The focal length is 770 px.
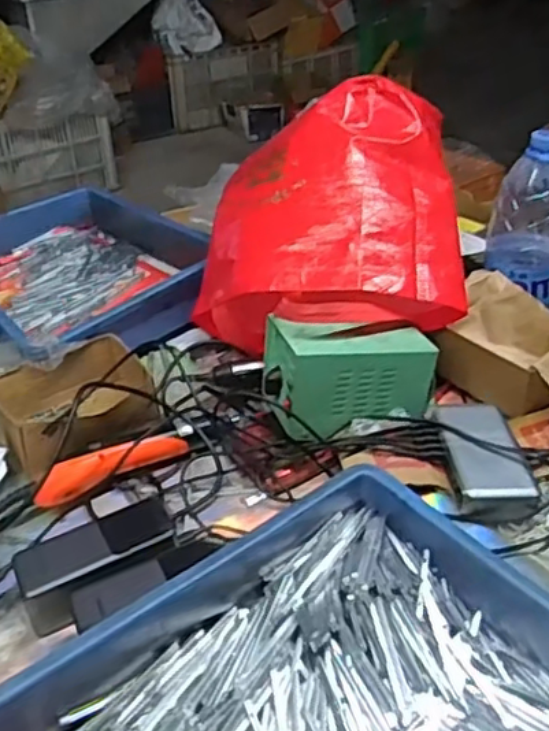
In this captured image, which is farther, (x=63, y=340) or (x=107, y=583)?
(x=63, y=340)

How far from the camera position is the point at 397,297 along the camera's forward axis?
2.614ft

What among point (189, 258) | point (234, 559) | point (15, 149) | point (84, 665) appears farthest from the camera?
point (15, 149)

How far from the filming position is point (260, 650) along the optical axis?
1.887 ft

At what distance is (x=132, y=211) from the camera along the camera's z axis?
3.784ft

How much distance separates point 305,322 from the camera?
2.542 ft

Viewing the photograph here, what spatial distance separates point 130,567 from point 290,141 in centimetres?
48.8

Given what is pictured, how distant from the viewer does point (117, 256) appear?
3.774 ft

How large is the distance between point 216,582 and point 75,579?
11.7 centimetres

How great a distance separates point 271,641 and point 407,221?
46.0 centimetres

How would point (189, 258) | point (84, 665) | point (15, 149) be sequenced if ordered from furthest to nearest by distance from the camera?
point (15, 149)
point (189, 258)
point (84, 665)

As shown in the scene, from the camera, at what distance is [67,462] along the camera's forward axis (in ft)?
2.461

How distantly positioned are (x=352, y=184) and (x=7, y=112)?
182.6cm

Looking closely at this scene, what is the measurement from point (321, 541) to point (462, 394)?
30.8 centimetres

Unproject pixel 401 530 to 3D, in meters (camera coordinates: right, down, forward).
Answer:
(0.105, 0.134, 0.651)

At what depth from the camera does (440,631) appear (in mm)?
582

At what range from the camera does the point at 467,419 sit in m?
0.776

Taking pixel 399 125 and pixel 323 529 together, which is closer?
pixel 323 529

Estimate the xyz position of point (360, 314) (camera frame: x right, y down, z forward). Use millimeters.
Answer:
(89, -54, 794)

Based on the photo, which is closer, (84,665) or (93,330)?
(84,665)

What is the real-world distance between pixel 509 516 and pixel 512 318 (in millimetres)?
266

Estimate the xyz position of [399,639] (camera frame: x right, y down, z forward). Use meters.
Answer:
(0.089, 0.194, 0.572)

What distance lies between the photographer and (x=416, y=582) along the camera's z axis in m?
0.612
